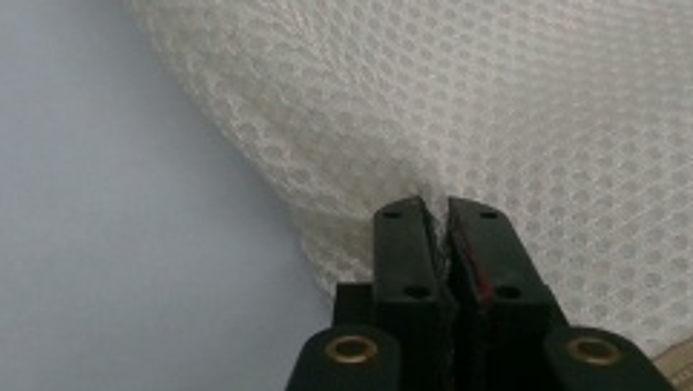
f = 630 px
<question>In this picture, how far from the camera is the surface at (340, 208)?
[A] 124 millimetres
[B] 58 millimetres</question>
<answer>[A]</answer>
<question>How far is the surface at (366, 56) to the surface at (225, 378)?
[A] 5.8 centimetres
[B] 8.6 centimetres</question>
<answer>[B]</answer>
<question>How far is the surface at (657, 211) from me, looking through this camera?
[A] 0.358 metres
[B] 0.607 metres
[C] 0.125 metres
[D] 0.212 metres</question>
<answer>[C]</answer>
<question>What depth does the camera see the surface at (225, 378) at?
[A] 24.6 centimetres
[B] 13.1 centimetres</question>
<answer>[B]</answer>
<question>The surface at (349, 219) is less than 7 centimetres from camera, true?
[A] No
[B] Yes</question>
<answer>[A]</answer>
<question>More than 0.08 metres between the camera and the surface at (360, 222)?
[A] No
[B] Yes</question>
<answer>[B]</answer>
